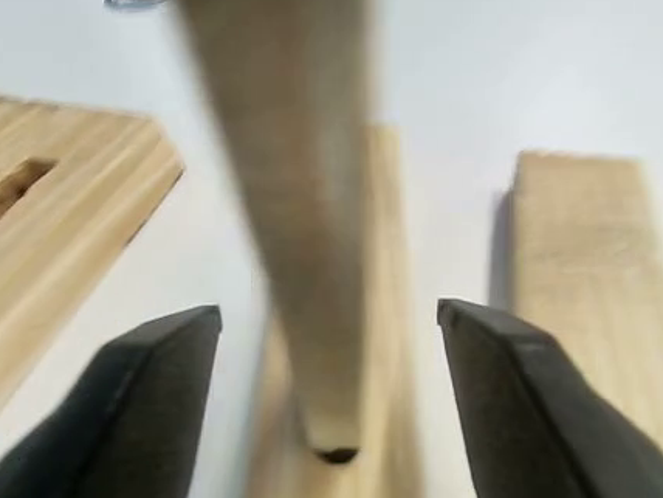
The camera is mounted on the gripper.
Q: Depth estimate for the surface at (x=505, y=284), please. I need it in m.
A: 0.153 m
Q: Give the depth of the surface at (x=157, y=202) relative to the camera. I need it in m.
A: 0.194 m
Q: What is the distance between the camera and the surface at (x=521, y=236)? I need it in m.
A: 0.144 m
Q: Where along the depth axis is the surface at (x=552, y=233), counting from the camera? I need it in m.
A: 0.143 m
